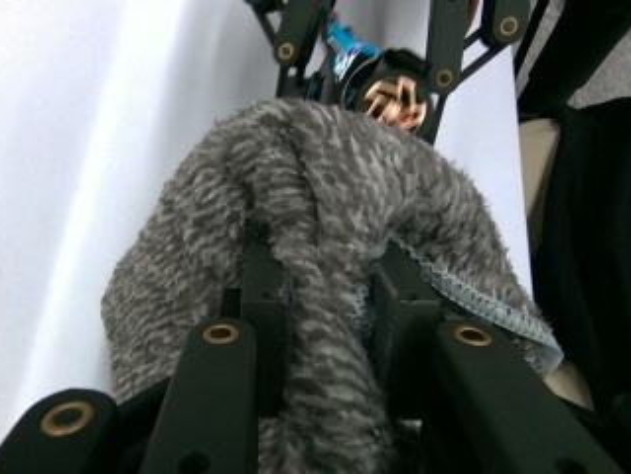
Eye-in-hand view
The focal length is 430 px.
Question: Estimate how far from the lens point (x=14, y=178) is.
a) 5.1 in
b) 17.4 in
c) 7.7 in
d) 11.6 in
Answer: c) 7.7 in

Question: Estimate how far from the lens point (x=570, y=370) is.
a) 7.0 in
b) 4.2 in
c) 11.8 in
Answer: c) 11.8 in

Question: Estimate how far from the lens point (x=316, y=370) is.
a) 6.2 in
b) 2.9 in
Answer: b) 2.9 in

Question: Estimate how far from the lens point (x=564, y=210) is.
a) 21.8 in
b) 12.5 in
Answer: b) 12.5 in

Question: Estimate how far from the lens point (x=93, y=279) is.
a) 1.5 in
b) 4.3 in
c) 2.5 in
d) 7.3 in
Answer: d) 7.3 in

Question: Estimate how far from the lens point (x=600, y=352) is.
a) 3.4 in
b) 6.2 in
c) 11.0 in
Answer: c) 11.0 in

